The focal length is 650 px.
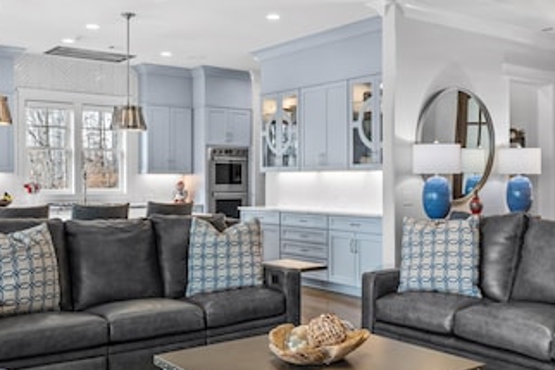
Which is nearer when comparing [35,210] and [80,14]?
[35,210]

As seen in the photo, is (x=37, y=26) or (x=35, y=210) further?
(x=37, y=26)

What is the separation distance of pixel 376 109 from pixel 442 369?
14.1ft

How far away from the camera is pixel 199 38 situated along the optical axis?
7.72 meters

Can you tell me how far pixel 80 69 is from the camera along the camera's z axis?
9366mm

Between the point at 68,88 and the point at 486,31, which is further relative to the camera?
the point at 68,88

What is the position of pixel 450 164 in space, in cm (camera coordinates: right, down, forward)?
(154, -18, 572)

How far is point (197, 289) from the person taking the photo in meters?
4.33

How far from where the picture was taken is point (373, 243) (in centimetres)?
651

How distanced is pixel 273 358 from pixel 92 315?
1.43m

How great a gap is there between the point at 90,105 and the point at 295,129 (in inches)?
132

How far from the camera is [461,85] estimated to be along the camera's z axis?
6.49 m

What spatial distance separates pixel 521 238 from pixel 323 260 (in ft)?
11.3

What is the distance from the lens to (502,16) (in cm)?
648

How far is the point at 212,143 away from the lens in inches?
384

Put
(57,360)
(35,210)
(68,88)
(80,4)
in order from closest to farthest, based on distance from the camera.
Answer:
(57,360) → (35,210) → (80,4) → (68,88)

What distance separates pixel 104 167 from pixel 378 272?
6331mm

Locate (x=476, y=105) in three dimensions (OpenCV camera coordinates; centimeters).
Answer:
(203, -80, 657)

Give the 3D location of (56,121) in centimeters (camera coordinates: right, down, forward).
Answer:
(-304, -87, 929)

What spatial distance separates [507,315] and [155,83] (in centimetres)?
726

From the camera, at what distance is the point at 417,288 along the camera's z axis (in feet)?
13.5

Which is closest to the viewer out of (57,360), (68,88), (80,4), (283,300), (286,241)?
(57,360)

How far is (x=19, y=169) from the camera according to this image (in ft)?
29.0
